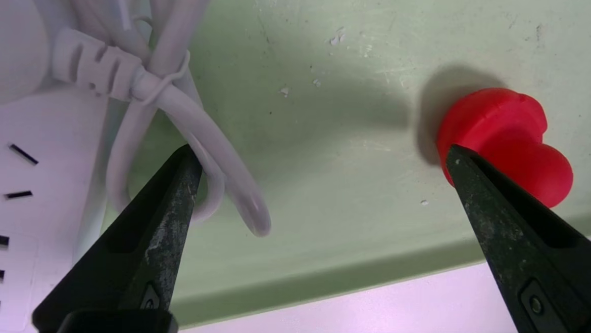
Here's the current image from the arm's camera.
[request] distance from camera to the spot at 218,218?
[reply] 144 mm
[request] Which is further into the scene, the spot at 32,126 or the spot at 516,164?
[reply] The spot at 516,164
[request] what depth is the spot at 521,36 at
[reply] 129 mm
[request] What's the distance from my viewpoint to the spot at 471,122?
[reply] 120 mm
[request] Distance between the spot at 491,34 and the spot at 471,122 please
[reply] 39 mm
